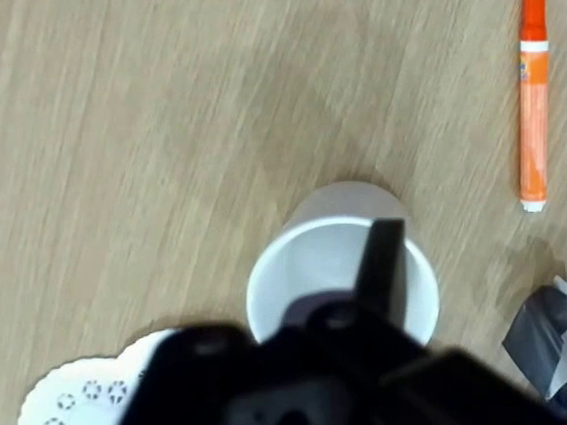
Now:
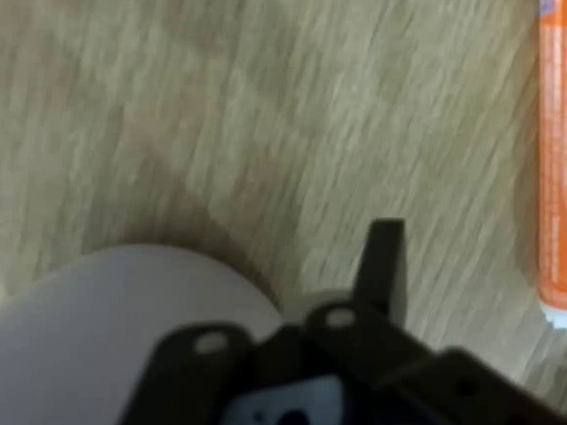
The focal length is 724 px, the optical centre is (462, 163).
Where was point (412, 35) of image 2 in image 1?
[467, 88]
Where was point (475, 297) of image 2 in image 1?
[490, 202]
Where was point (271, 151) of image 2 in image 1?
[405, 138]
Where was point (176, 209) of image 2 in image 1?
[360, 165]
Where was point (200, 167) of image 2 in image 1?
[373, 146]
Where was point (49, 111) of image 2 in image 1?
[309, 123]
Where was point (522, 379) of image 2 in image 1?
[510, 242]
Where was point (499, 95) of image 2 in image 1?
[502, 112]
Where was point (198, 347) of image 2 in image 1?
on the gripper
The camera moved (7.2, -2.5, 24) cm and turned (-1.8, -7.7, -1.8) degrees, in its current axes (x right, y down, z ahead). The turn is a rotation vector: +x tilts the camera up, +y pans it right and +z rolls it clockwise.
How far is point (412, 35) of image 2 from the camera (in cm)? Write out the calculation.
Match in image 1: (467, 88)
Lens distortion: small
Corrected for the turn = (467, 88) rotated by (1.8, 7.7, 1.8) degrees = (568, 66)
Shift in x = 568 - 412 = 156 px
Pixels from centre = 568 - 462 = 106 px
Depth = (focal length * move right - pixels from centre * move ahead) / shift = (724 * 7.2 - 106 * 24) / 156 = (5212.8 - 2544) / 156 = 2668.8 / 156 = 17.1 cm
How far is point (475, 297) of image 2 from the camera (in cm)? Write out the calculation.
Match in image 1: (490, 202)
Lens distortion: small
Corrected for the turn = (490, 202) rotated by (1.8, 7.7, 1.8) degrees = (588, 182)
Shift in y = 182 - 297 = -115 px
Pixels from centre = 182 - 163 = 19 px
Depth = (focal length * move down - pixels from centre * move ahead) / shift = (724 * (-2.5) - 19 * 24) / (-115) = (-1810 - 456) / (-115) = -2266 / (-115) = 19.7 cm
